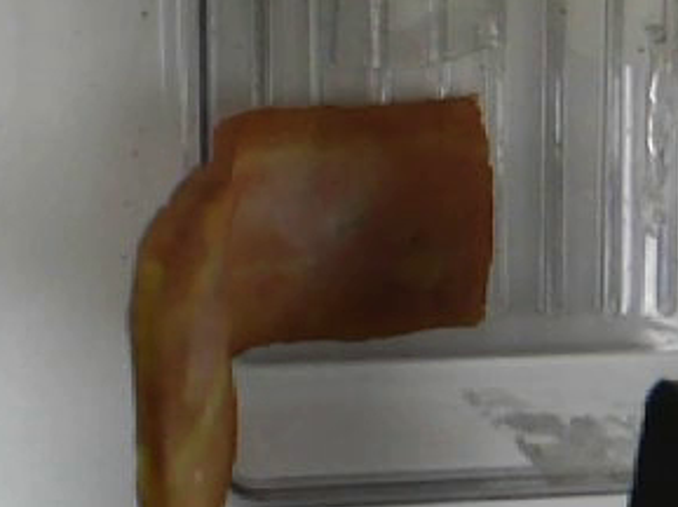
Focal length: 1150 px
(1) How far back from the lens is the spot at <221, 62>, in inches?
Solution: About 8.1 inches
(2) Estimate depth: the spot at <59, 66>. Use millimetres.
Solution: About 201 millimetres
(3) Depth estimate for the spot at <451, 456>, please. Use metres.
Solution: About 0.228 metres
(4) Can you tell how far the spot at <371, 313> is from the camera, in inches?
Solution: About 8.5 inches
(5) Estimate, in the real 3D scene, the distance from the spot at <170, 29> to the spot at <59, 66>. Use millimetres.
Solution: About 21 millimetres
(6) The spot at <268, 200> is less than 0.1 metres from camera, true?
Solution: No
